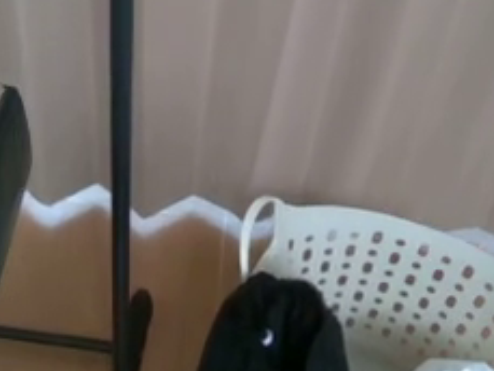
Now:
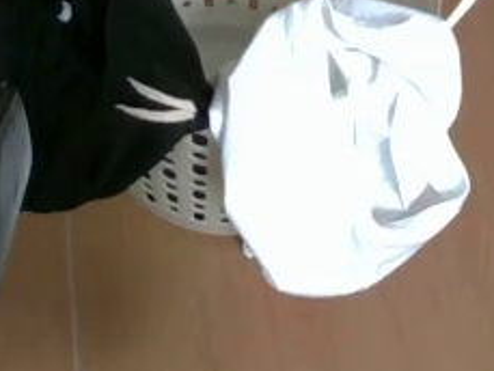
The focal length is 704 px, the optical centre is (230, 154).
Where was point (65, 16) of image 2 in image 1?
[267, 341]
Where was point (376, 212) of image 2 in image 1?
out of view
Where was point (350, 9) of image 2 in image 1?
out of view
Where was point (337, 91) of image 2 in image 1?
out of view
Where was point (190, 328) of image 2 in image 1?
out of view
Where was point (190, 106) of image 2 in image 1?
out of view
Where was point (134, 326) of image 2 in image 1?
out of view
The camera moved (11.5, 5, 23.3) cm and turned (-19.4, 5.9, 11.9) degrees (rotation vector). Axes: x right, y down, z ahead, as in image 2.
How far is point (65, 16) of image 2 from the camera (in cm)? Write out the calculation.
Same point in image 1: (267, 341)
Lens distortion: small
Corrected for the turn = (267, 341) rotated by (19.4, -5.9, -11.9) degrees = (206, 96)
Parallax in x = 206 − 65 = 141 px
Pixels from centre = 206 − 230 = -24 px
Depth = (focal length × move right − pixels from centre × move ahead) ÷ parallax = (704 × 11.5 − (-24) × 23.3) ÷ 141 = (8096 − (-559.2)) ÷ 141 = 8655.2 ÷ 141 = 61.4 cm
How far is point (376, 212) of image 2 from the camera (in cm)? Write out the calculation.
Same point in image 1: out of view, so can't triangulate
Estimated depth ≈ 58.0 cm
